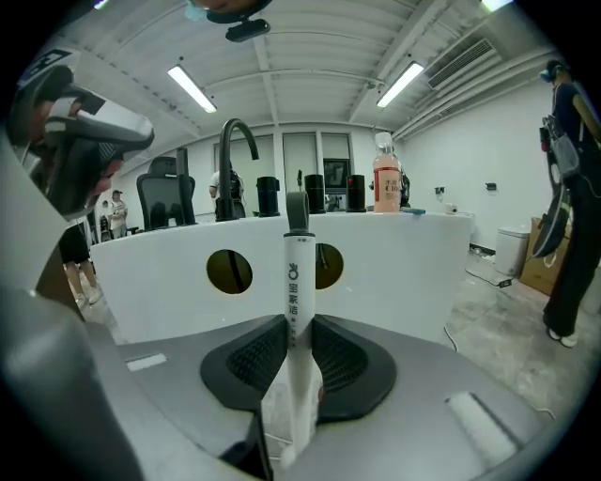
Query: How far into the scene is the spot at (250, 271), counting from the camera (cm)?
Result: About 28.5 centimeters.
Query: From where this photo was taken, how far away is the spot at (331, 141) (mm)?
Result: That's 2907 millimeters.
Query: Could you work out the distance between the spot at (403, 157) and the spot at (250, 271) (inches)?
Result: It comes to 165.2 inches.
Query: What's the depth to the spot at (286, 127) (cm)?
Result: 271.2 centimeters, roughly.
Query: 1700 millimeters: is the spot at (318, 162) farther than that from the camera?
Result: Yes
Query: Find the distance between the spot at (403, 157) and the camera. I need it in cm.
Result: Approximately 276.3 centimeters.
